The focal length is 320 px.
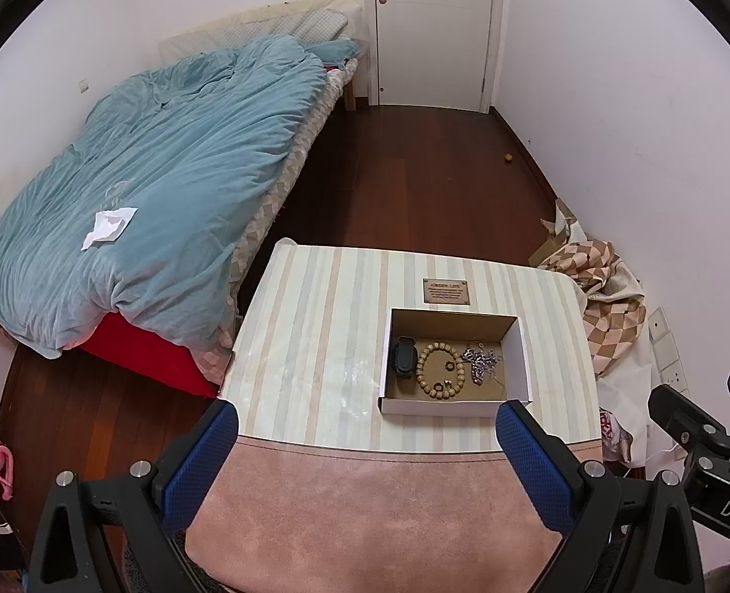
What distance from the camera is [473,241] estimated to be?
1206mm

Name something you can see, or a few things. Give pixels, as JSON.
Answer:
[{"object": "silver chain", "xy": [480, 364]}]

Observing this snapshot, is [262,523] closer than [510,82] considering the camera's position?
Yes

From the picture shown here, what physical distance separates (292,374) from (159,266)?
25.9 centimetres

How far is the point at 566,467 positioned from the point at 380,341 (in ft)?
1.278

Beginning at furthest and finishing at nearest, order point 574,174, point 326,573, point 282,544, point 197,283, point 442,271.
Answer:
point 574,174
point 442,271
point 197,283
point 282,544
point 326,573

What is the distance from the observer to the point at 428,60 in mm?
1761

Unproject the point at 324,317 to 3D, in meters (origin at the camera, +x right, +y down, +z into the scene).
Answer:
(-0.062, 0.032, 0.479)

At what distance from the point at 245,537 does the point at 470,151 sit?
195.8 cm

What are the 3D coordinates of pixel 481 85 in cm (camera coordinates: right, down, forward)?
(87.7, -160.4, 186.5)

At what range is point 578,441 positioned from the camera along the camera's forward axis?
33.8 cm

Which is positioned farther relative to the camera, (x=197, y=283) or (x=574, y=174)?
(x=574, y=174)

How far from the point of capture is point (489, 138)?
1782mm

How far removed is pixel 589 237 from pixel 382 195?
934 millimetres

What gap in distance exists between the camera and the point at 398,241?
1.212 meters

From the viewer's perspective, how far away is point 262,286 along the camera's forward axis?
1.709 ft

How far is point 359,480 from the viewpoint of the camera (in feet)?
1.107

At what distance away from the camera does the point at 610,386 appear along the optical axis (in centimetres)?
64.1
